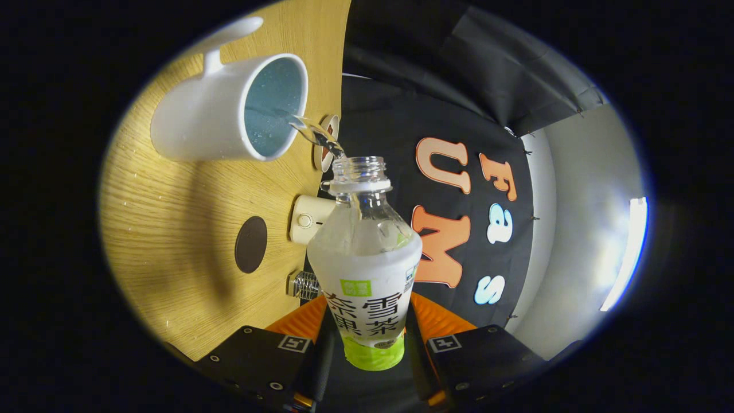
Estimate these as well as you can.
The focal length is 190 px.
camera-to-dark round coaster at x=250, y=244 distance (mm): 230
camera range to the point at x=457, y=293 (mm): 731
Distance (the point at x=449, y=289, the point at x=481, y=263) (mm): 228
